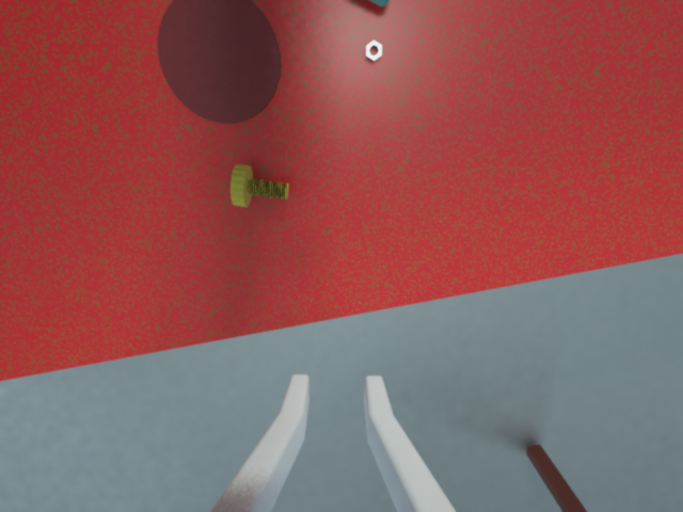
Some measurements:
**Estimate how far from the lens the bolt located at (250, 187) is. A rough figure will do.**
292 mm

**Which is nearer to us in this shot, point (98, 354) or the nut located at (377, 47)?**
The nut located at (377, 47)

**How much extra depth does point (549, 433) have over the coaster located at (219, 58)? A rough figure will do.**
1400 mm

